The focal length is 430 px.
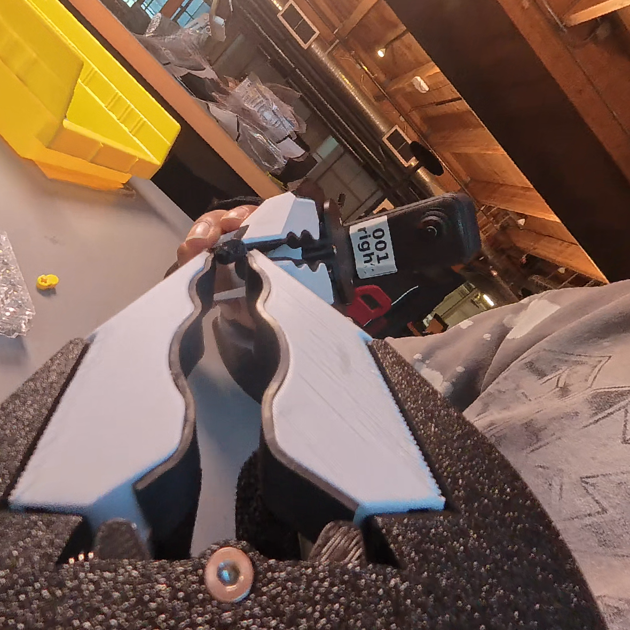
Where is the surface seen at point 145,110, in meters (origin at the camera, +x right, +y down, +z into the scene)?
(-0.221, -0.259, 0.503)

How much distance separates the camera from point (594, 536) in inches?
10.09

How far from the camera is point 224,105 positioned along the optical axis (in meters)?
0.71

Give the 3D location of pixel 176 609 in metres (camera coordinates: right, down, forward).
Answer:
(-0.017, 0.033, 0.048)

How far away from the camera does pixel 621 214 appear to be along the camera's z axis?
14.532ft

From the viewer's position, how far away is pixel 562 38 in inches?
146.96

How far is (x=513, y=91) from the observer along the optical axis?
396.0 cm

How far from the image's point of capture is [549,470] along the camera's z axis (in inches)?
11.53

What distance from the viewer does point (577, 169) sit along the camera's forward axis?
13.941 ft

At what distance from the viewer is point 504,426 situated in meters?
0.34

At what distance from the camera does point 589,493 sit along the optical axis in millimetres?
273
